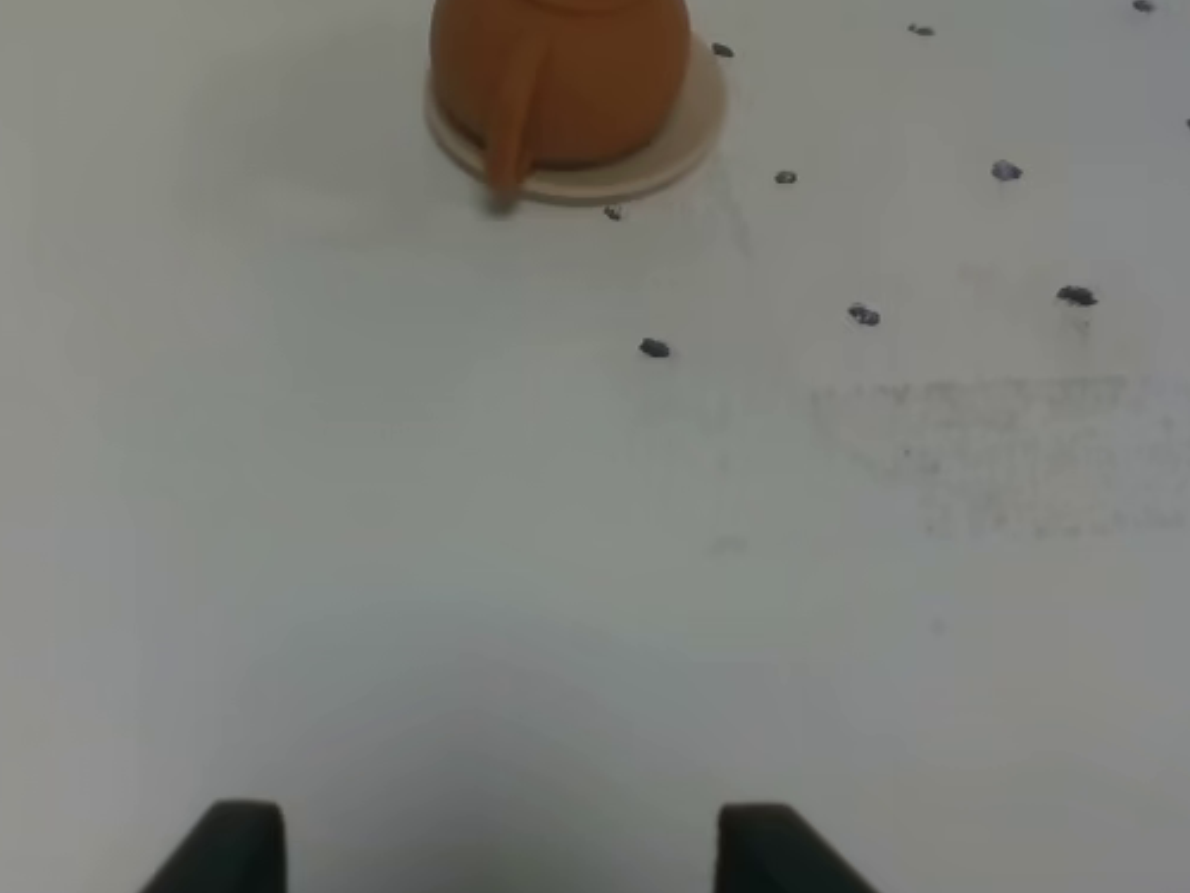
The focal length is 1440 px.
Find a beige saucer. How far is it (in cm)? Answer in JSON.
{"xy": [689, 134], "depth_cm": 48.8}
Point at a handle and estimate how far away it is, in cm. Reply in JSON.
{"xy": [510, 158], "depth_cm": 44.7}
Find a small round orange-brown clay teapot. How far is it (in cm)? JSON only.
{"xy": [562, 36], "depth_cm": 43.6}
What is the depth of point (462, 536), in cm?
38.0
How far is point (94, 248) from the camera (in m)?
0.456
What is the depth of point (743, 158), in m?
0.491
